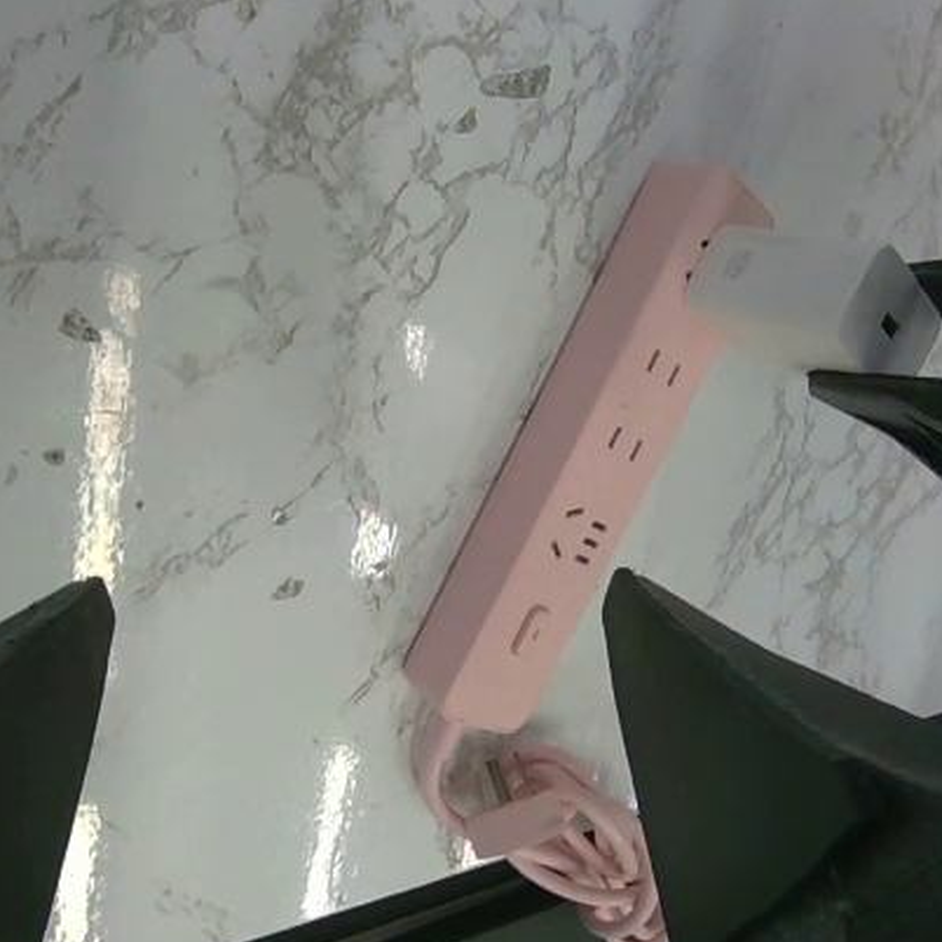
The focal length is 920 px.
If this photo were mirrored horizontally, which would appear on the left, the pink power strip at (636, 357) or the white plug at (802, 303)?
the white plug

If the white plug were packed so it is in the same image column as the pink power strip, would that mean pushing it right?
no

